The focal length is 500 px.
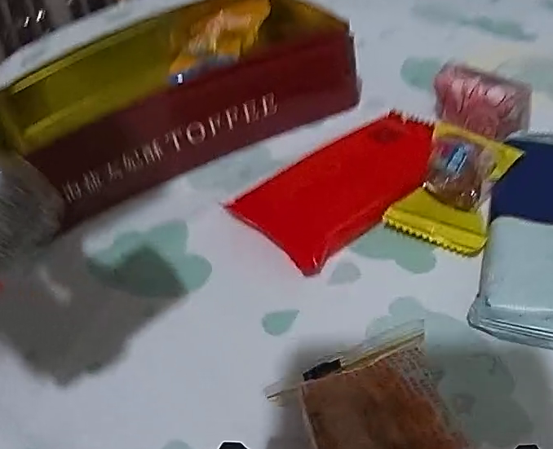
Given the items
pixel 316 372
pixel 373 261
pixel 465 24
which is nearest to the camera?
pixel 316 372

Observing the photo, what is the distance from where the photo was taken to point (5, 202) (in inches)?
4.58

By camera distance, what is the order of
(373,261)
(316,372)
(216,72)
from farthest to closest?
(216,72) → (373,261) → (316,372)

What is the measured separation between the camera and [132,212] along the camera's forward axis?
260mm

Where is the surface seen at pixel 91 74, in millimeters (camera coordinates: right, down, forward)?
(-156, -127, 385)

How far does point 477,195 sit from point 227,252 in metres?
0.108

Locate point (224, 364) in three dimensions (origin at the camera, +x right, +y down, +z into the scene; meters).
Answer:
(-0.020, 0.049, 0.176)

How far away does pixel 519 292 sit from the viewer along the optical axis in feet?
0.495

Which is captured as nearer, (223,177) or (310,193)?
(310,193)

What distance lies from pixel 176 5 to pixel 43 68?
28.8 centimetres

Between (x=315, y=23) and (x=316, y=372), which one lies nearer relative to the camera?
(x=316, y=372)

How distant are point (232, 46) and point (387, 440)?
1.034 feet

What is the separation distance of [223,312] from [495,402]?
10.7 centimetres

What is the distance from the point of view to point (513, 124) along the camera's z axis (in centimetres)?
22.8

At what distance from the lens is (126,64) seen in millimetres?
393

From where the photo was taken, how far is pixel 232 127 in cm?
27.0

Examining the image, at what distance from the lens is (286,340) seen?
17.8 centimetres

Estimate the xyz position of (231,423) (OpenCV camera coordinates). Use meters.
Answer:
(-0.017, 0.065, 0.157)

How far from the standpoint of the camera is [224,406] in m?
0.162

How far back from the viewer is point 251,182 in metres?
0.256

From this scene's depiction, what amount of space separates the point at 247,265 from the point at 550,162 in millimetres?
141

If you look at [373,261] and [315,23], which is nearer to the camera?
[373,261]

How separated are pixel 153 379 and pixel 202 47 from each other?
0.876 ft
